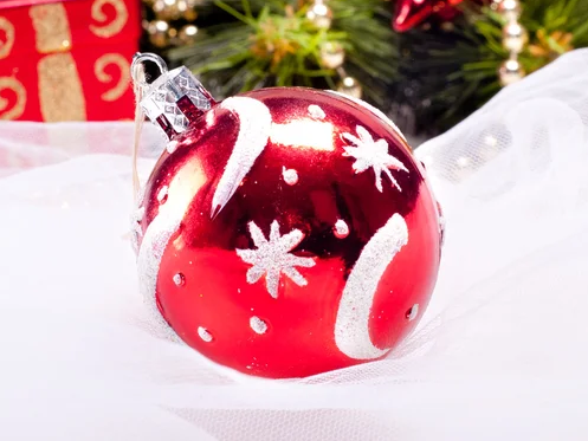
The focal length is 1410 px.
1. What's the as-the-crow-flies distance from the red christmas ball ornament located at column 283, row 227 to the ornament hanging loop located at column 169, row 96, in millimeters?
42 millimeters
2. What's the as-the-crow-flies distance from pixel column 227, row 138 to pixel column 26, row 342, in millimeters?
56 millimeters
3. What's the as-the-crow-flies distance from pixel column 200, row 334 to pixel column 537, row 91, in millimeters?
118 millimeters
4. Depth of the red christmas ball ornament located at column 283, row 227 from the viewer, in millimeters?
259 millimeters
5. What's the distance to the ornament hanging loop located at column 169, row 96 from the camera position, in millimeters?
285 millimeters
